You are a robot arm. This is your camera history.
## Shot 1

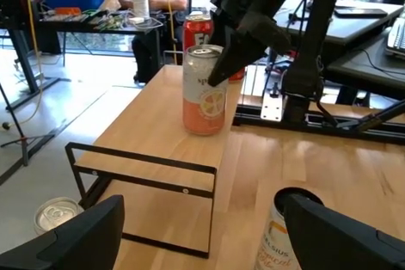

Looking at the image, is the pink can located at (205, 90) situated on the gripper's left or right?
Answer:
Right
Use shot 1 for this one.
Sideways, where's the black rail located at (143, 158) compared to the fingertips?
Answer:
Left: 5.2 cm
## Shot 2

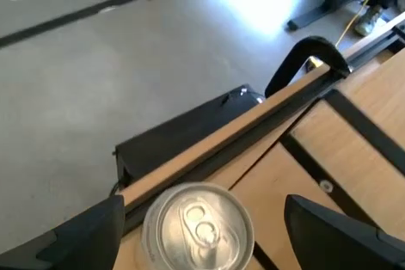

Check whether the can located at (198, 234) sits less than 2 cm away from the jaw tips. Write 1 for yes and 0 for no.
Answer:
0
